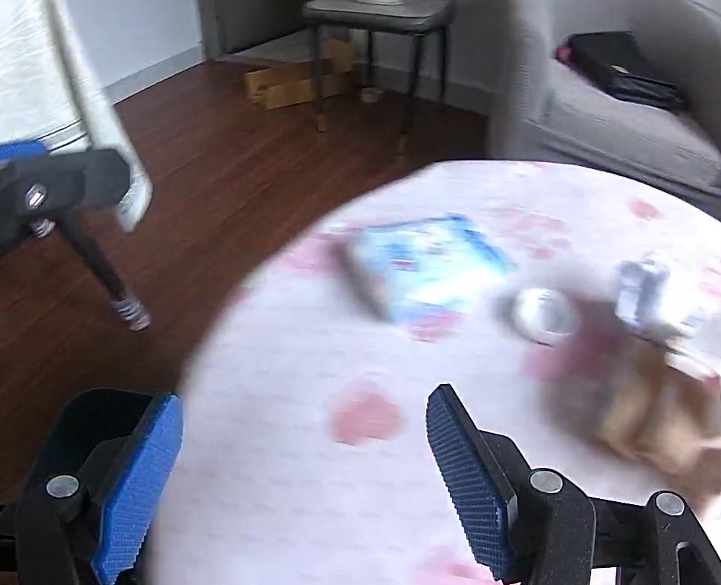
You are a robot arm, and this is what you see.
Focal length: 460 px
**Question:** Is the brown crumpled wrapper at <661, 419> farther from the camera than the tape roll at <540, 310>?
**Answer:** no

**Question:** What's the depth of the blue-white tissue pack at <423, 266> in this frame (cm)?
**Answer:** 22.3 centimetres

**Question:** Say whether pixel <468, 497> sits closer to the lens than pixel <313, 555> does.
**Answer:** yes

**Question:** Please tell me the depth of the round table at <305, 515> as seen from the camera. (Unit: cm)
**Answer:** 15.7 centimetres

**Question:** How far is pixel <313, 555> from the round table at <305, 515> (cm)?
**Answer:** 1.7 centimetres

